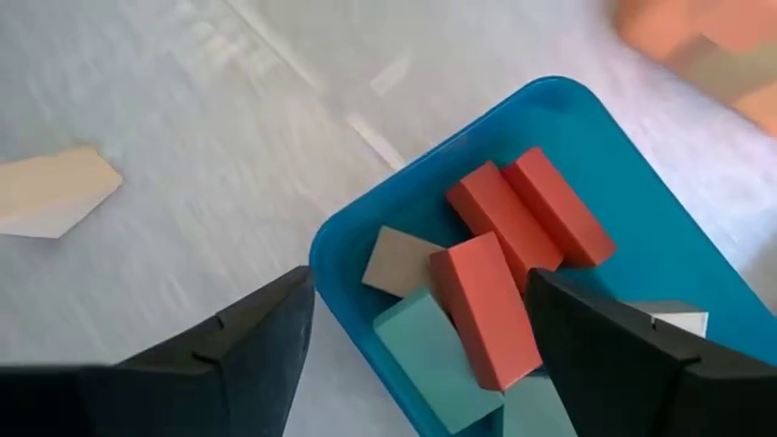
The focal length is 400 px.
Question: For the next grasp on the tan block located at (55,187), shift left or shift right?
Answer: left

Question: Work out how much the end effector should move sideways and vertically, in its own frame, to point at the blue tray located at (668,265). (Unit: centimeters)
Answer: 10.7 right, then 2.0 down

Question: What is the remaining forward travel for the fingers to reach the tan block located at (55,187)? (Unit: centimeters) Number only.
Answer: 8.0

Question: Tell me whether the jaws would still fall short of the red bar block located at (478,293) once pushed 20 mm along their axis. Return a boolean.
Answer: true

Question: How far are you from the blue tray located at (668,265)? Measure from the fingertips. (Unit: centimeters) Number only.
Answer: 12.0

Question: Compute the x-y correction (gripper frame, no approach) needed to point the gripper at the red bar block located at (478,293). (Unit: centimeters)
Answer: 2.7 right, then 3.0 down

